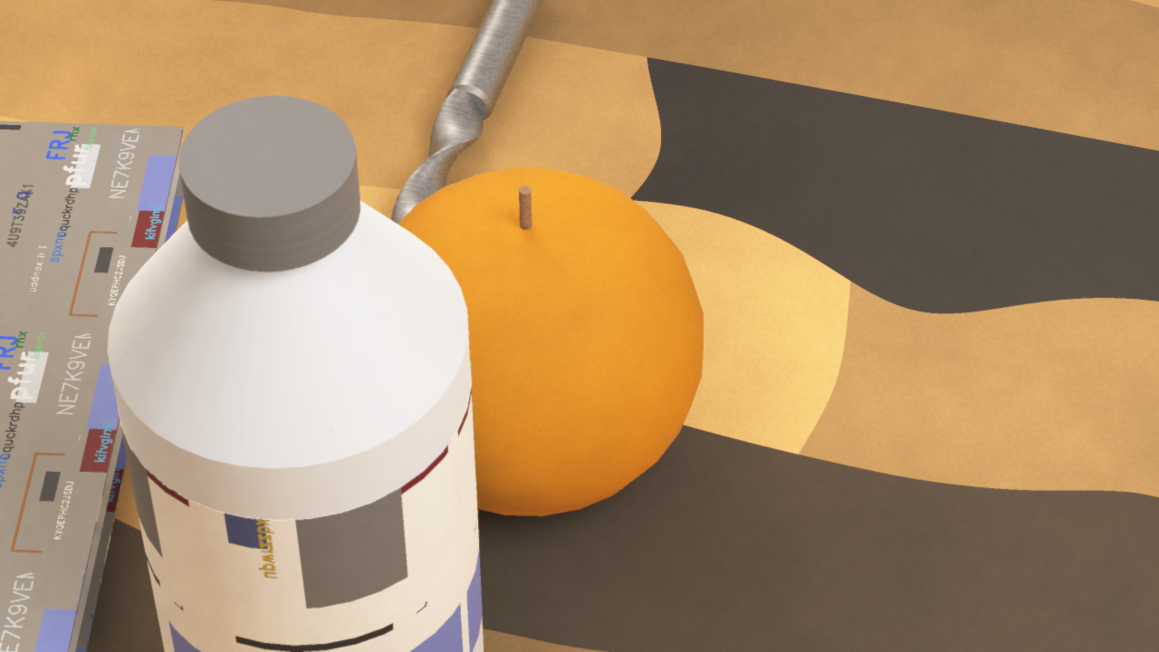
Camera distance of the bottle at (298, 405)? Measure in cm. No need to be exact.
46
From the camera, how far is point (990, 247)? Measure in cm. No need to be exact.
64
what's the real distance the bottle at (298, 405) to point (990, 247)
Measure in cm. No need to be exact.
23
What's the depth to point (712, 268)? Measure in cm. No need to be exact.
63
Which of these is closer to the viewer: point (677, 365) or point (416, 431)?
point (416, 431)
